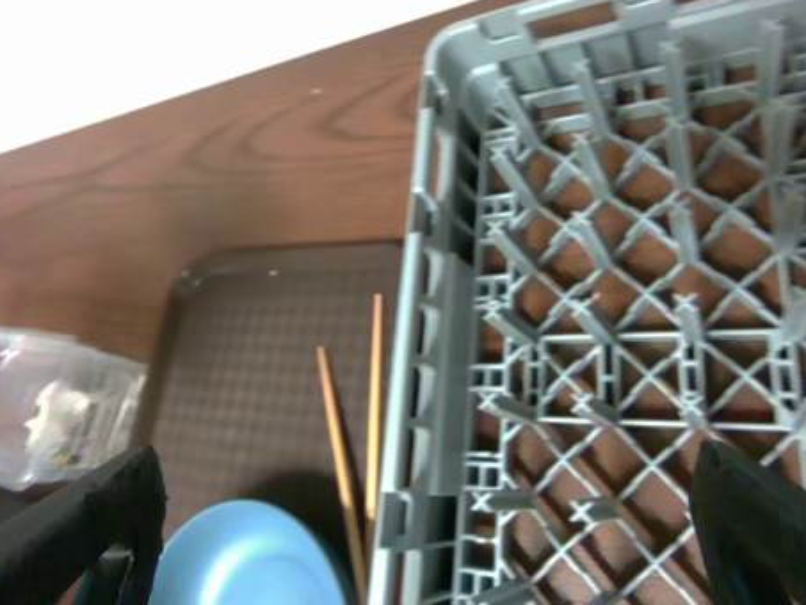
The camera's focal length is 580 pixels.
Relative to the plate at (246,557), is the camera's pointing error a rightward one? yes
To hold on to the part of the grey rack at (755,308) with a single half-width crop, which side should I cut away, left or right? left
Which half of a non-mirrored copy of this photo contains the part of the plate at (246,557), left or right? left
